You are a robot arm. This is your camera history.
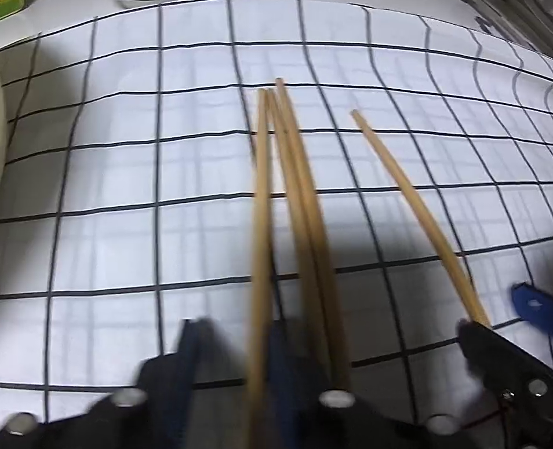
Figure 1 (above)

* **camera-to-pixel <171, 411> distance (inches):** 2.8
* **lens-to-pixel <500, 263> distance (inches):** 6.2
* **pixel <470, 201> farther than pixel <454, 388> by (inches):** 2.0
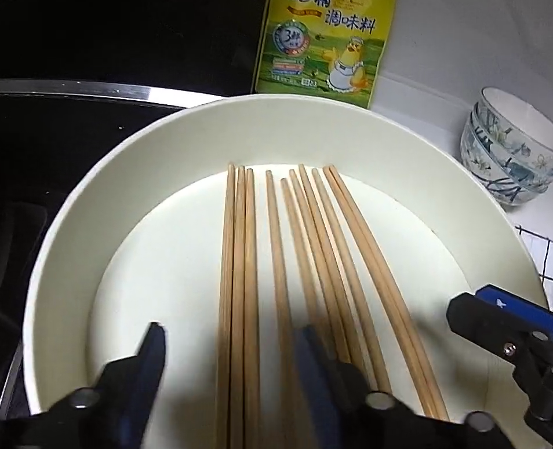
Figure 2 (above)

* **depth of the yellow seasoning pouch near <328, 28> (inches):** 12.3
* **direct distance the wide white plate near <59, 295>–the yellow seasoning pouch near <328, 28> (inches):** 12.8
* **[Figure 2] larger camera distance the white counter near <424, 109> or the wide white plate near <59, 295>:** white counter
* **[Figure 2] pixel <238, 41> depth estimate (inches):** 11.0
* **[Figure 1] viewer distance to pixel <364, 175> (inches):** 6.7
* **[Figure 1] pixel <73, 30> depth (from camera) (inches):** 7.5
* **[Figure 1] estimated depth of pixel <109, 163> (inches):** 6.2
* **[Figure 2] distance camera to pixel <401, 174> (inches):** 10.0
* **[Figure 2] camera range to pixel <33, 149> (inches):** 10.2
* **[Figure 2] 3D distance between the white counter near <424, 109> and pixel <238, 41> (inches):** 9.3
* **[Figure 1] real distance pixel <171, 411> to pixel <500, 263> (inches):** 6.6
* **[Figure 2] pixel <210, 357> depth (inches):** 6.9
